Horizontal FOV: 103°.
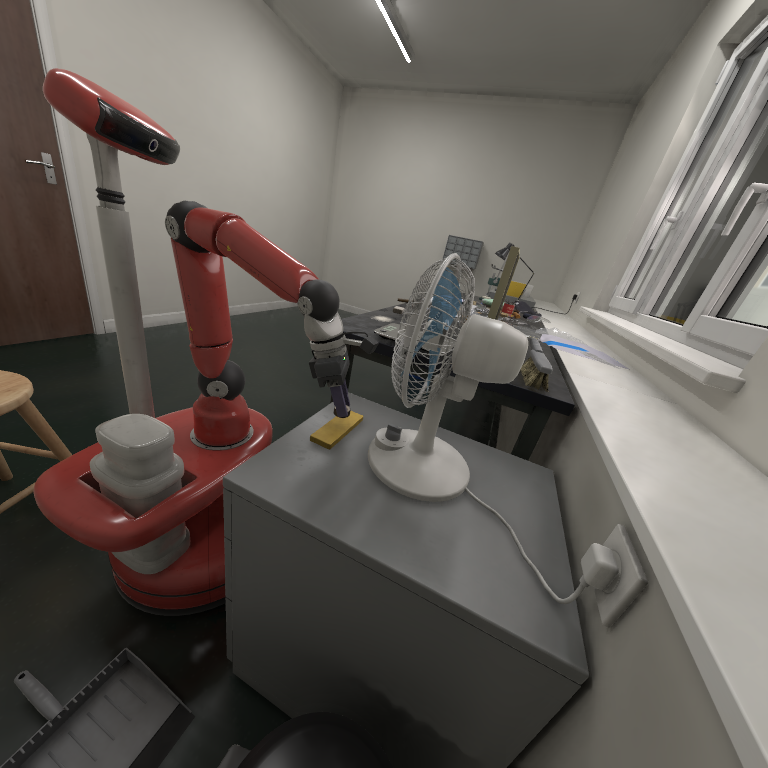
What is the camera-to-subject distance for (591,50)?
229.8 centimetres

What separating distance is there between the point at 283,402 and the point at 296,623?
1.45 meters

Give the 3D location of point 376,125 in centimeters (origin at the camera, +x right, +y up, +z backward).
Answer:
(-9.0, 310.1, -367.5)

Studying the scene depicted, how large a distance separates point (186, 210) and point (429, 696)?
95.5 cm

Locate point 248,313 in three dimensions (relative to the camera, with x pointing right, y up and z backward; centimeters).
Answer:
(-153.4, 79.8, -346.8)

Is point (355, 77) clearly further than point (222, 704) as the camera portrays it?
Yes

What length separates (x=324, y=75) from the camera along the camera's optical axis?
3.37 meters

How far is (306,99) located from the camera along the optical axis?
325.9cm

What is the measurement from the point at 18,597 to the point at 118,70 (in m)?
2.81

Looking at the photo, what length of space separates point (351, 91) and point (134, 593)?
16.284 ft

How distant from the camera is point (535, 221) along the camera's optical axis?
3372 millimetres

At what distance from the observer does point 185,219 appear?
1.985 ft

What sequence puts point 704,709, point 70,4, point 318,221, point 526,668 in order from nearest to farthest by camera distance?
point 704,709
point 526,668
point 70,4
point 318,221

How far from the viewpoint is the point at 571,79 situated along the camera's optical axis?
2669 millimetres

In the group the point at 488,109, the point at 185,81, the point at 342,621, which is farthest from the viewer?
the point at 488,109

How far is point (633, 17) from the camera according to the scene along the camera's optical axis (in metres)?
1.96

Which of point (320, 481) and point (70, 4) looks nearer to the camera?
point (320, 481)

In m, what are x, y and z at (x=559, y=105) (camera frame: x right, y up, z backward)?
(1.724, 2.736, -3.010)

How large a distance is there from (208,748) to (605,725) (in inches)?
30.51

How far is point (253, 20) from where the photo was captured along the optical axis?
2514 mm

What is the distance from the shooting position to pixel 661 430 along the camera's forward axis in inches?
23.53

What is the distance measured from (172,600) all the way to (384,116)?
4697 mm
